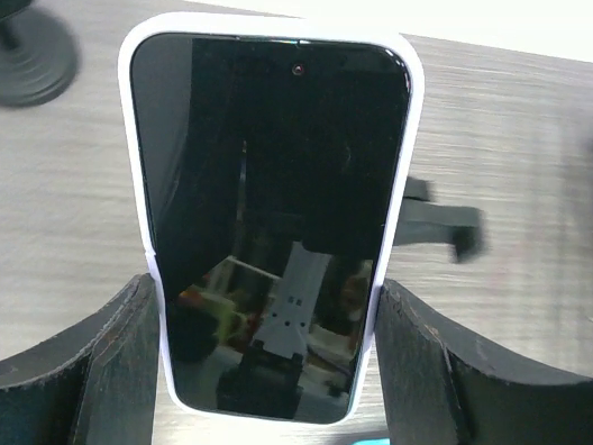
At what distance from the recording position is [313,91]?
0.109 m

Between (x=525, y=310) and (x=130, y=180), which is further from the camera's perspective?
(x=525, y=310)

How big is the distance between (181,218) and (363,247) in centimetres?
5.5

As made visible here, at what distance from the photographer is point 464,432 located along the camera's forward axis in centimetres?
7.4

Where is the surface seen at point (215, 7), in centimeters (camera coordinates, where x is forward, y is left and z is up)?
(49.8, 9.2, 24.2)

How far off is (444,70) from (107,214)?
0.412 m

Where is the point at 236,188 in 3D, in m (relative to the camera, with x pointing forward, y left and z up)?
(0.124, 0.017, 0.010)

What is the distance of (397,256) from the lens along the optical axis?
43.7cm

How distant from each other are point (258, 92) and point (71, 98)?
1.256ft

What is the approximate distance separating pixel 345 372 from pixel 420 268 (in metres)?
0.297

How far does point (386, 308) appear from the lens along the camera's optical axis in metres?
0.125

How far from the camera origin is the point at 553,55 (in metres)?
0.583

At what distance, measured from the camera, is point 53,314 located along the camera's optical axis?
0.352 metres

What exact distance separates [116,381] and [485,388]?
0.228 ft

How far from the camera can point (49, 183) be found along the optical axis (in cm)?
38.7

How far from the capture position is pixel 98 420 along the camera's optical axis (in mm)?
79

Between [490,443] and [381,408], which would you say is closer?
[490,443]

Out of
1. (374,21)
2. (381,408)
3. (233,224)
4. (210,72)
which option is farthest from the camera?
(374,21)

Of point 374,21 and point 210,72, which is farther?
point 374,21

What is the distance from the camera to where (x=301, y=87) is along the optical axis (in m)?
0.108

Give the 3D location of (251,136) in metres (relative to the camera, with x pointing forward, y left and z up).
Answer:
(0.116, 0.012, 0.022)

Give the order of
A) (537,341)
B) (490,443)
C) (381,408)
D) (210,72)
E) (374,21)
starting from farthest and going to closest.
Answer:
(374,21), (537,341), (381,408), (210,72), (490,443)

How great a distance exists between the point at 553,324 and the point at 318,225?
16.54 inches
